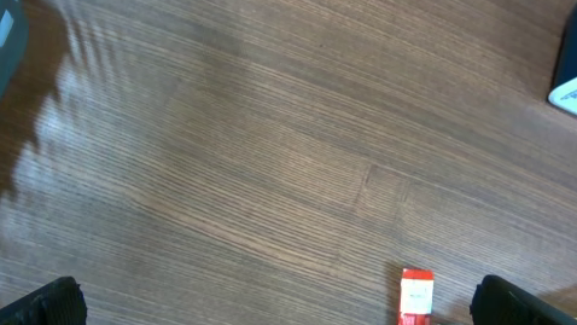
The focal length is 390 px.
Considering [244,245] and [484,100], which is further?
[484,100]

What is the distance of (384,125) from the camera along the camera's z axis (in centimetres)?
32.6

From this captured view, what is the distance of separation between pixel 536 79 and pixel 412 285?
0.224 m

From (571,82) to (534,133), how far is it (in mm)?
50

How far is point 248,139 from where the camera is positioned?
30.2cm

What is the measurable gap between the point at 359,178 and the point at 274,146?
0.073 meters

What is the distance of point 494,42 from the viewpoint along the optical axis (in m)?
0.357

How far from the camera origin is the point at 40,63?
0.919ft

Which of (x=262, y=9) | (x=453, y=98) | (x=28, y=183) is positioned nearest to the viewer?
(x=28, y=183)

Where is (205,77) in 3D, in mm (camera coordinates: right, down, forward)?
(-64, -65, 302)

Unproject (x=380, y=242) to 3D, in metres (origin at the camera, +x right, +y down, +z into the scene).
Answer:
(0.073, 0.063, 0.313)

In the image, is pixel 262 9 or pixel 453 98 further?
pixel 453 98

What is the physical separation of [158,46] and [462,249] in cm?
29.3

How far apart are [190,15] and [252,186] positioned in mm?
143

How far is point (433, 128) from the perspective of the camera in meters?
0.334

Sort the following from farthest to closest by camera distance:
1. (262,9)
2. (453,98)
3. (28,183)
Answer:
1. (453,98)
2. (262,9)
3. (28,183)

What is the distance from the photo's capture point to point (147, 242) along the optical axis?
279 millimetres

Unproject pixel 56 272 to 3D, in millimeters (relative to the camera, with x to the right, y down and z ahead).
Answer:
(-160, 76, 265)

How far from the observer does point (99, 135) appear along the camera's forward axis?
28.2cm

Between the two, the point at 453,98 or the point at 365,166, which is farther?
the point at 453,98

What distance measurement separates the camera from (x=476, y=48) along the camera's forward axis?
13.89 inches

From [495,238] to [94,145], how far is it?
329 millimetres

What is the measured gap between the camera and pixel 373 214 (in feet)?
1.032
